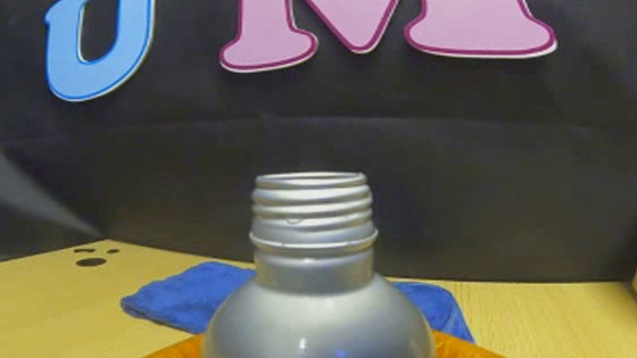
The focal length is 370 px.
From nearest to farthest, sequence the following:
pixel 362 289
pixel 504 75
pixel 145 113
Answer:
pixel 362 289 → pixel 504 75 → pixel 145 113

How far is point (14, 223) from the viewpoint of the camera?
0.585 meters

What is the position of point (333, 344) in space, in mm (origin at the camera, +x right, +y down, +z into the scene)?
(4, 44, 81)

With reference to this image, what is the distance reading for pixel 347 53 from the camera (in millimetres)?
456

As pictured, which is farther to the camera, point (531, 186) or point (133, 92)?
point (133, 92)

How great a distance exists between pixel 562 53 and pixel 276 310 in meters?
0.471

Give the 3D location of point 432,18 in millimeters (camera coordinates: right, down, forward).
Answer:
(140, -229, 411)

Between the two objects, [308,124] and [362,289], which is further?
[308,124]

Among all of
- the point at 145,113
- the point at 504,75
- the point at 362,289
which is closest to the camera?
the point at 362,289

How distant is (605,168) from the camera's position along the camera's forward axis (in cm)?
37.2

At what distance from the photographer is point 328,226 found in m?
0.089

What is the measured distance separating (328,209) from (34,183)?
0.772m

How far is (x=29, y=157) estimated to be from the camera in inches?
23.27

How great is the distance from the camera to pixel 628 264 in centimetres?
37.4

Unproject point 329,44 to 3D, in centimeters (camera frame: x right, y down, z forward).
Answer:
(1.5, -20.0, 46.1)

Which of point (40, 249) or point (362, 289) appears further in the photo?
point (40, 249)

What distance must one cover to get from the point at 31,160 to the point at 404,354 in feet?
2.609

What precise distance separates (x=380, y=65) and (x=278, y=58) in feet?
0.451

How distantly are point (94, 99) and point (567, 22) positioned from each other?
0.768 metres

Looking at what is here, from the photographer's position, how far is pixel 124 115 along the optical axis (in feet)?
1.925

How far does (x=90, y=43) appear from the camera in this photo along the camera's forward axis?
590 mm

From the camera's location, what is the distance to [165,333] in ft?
0.962

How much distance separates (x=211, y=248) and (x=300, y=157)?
23.4 centimetres
